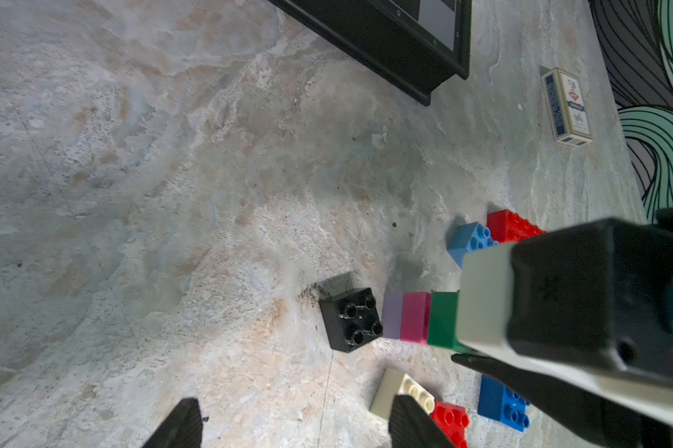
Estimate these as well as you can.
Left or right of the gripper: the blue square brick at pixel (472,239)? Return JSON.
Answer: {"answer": "right"}
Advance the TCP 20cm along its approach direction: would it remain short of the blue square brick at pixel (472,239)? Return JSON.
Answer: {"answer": false}
